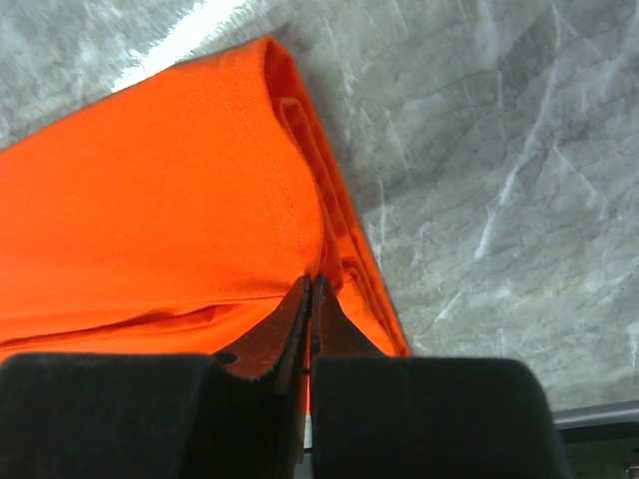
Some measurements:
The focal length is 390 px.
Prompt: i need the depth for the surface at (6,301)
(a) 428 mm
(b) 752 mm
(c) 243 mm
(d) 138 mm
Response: c

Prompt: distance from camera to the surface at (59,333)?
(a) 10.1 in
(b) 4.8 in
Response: a

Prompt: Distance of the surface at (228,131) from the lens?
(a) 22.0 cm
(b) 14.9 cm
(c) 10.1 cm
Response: b

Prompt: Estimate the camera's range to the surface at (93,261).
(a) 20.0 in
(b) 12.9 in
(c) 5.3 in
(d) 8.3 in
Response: d

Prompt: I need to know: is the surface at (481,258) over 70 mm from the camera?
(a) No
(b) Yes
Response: b

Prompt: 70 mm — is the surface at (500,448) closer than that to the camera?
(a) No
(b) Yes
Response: b

